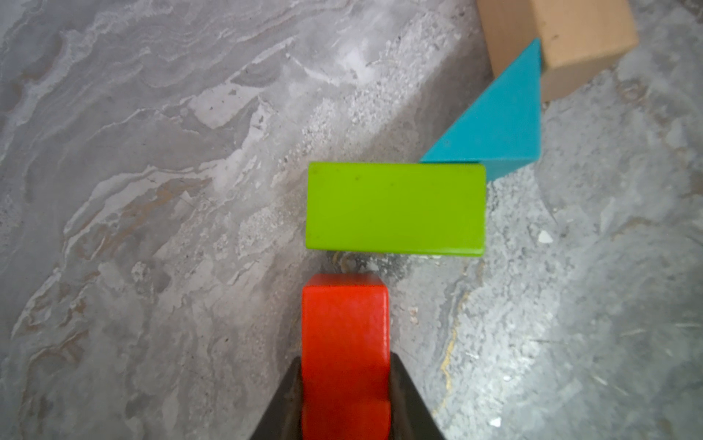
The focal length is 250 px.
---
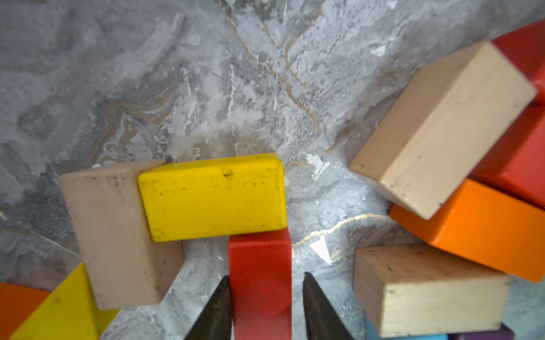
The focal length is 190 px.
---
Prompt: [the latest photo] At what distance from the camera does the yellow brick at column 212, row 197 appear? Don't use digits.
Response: eight centimetres

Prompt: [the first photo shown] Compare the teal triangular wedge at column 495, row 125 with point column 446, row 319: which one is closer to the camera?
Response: the teal triangular wedge at column 495, row 125

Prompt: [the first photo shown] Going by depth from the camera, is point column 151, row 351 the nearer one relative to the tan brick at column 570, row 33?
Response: nope

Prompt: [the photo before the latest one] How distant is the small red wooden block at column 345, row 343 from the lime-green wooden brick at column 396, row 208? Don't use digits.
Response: four centimetres

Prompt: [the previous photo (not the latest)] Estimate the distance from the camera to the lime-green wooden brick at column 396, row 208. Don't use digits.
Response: eight centimetres

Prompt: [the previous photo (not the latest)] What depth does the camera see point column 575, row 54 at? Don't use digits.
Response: eight centimetres

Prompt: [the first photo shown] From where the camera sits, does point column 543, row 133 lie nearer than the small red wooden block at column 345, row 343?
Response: nope

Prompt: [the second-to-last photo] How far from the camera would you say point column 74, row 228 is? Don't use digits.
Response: eleven centimetres

